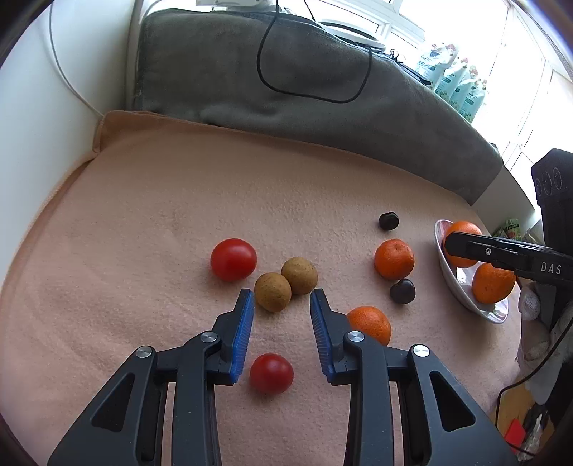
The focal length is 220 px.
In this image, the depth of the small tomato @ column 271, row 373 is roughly 4.1 inches.
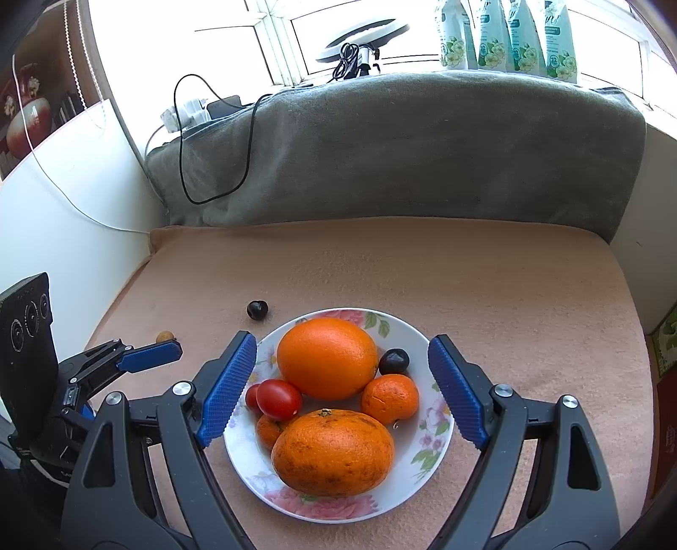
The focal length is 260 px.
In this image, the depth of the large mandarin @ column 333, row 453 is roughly 4.2 inches.
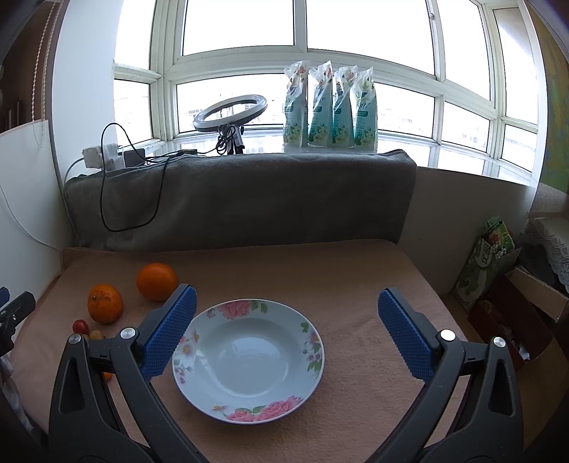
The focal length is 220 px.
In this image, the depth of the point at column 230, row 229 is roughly 16.0 inches.
